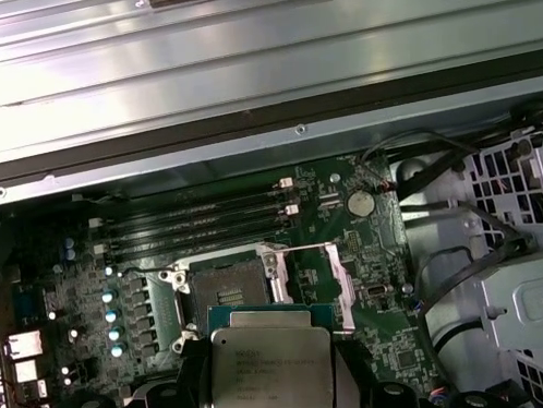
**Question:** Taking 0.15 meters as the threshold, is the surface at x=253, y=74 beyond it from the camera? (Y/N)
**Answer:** Y

